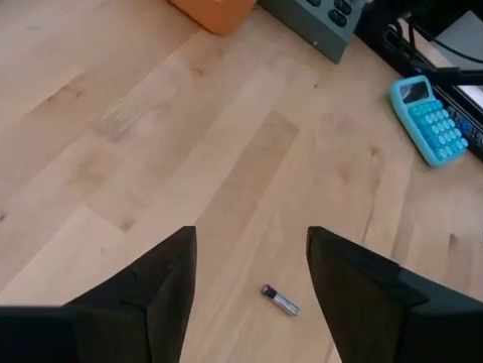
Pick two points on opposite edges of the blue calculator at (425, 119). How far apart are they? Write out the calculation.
Real span ≈ 15.6 cm
Endpoints: (400, 79), (451, 160)
Apparent span = √((451 − 400)² + (160 − 79)²) = 96 px
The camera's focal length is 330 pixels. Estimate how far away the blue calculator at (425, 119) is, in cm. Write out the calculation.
Distance from the camera = focal length × real span ÷ apparent span = 330 × 15.6 ÷ 96 = 53.6 cm
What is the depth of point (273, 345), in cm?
31.2
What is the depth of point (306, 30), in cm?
50.8
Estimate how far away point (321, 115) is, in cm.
46.7
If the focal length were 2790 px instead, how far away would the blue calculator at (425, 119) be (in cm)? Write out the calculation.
Distance from the camera = focal length × real span ÷ apparent span = 2790 × 15.6 ÷ 96 = 453.4 cm
